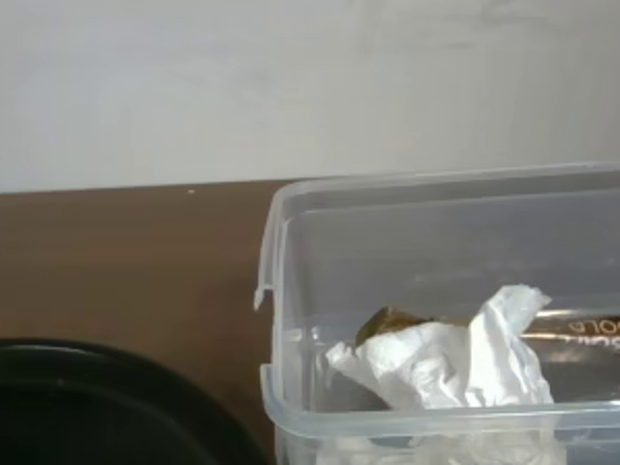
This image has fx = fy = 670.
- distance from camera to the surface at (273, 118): 61 centimetres.
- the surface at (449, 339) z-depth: 26 centimetres.
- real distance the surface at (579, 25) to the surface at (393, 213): 31 centimetres.
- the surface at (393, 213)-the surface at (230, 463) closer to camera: The surface at (230, 463).
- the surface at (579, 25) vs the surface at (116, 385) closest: The surface at (116, 385).
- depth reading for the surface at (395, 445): 20 centimetres.
